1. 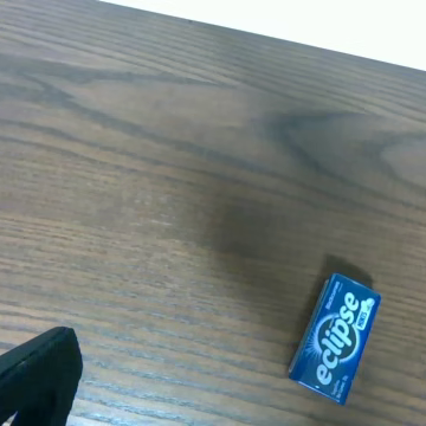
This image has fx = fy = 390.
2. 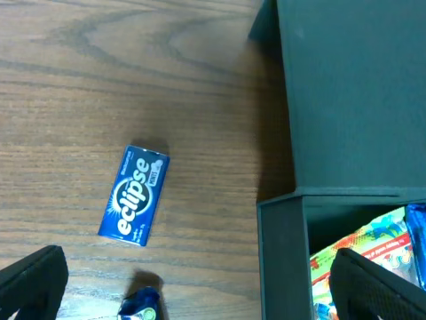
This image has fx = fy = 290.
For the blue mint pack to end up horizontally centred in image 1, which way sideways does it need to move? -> Left
